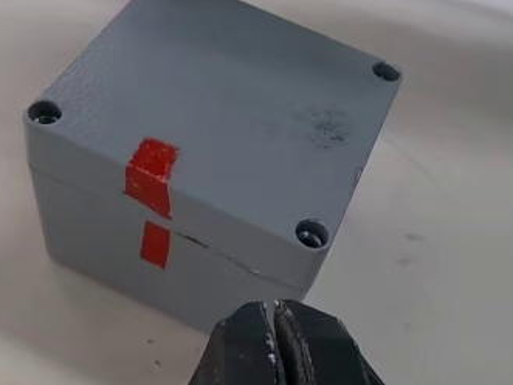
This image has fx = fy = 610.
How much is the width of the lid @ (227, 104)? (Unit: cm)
The width across the lid @ (227, 104) works out to 7.3 centimetres.
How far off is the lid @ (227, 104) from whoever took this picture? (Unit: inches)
Along the camera's viewing axis, the lid @ (227, 104) is 5.9 inches out.
